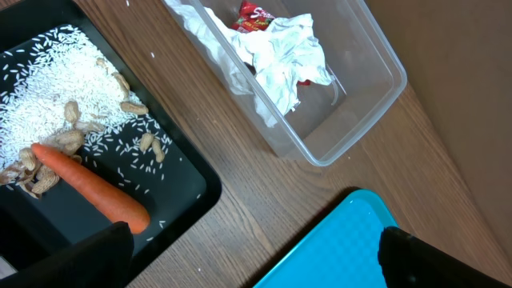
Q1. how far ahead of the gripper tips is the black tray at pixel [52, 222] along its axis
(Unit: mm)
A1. Close to 132 millimeters.

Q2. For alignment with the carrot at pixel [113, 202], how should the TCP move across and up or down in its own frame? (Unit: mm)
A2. To line the gripper up with the carrot at pixel [113, 202] in its own frame, it should move 146 millimeters to the left and 96 millimeters down.

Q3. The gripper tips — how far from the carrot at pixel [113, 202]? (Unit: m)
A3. The fingertips are 0.224 meters from the carrot at pixel [113, 202].

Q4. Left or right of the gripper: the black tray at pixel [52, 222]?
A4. It's left for the black tray at pixel [52, 222].

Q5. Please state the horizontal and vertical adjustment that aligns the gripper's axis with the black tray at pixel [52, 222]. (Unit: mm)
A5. To center the black tray at pixel [52, 222] on the tool axis, the gripper moves 211 millimeters to the left and 117 millimeters down.

